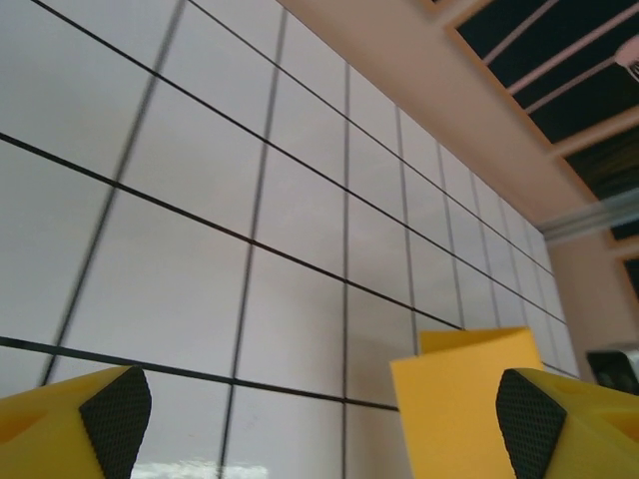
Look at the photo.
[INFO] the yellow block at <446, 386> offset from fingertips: Right by 8 centimetres, down by 11 centimetres and forward by 11 centimetres.
